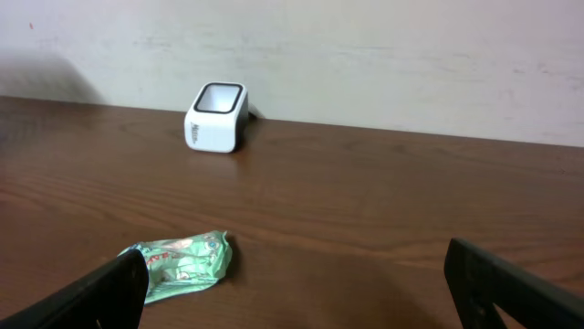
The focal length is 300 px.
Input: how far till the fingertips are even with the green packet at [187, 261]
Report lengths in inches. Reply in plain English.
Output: Projected onto the approach axis, the distance from the fingertips to the green packet at [187, 261] comes to 4.9 in.
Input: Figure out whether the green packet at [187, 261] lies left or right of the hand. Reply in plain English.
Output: Horizontally, the green packet at [187, 261] is offset from the gripper to the left.
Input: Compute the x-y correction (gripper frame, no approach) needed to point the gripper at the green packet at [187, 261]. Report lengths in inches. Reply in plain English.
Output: To center the green packet at [187, 261] on the tool axis, the gripper moves 3.5 in to the left and 4.4 in down.
